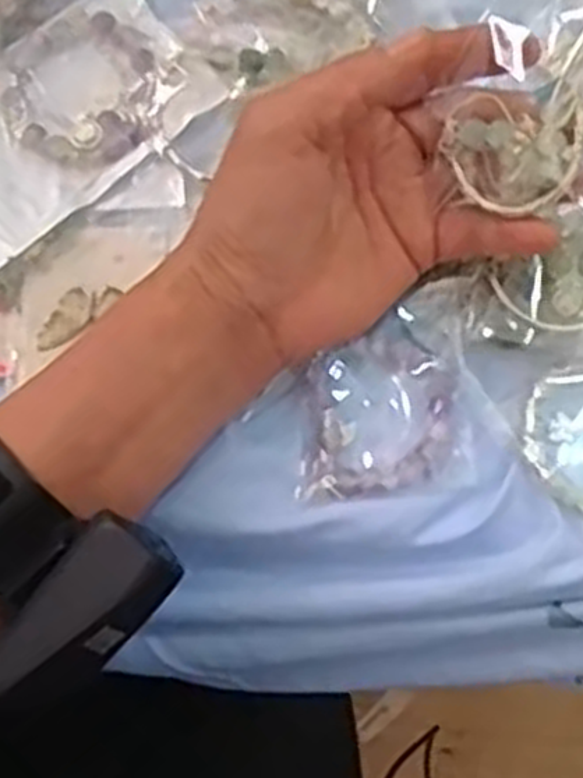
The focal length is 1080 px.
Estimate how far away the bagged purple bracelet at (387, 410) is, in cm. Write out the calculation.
Edges: (389, 315), (388, 492)
Physical size ≈ 6.7 cm
Size in the image = √((389 − 388)² + (492 − 315)²) = 177 px
Distance from the camera = focal length × physical size / size in the image = 1080 × 6.7 / 177 = 40.9 cm
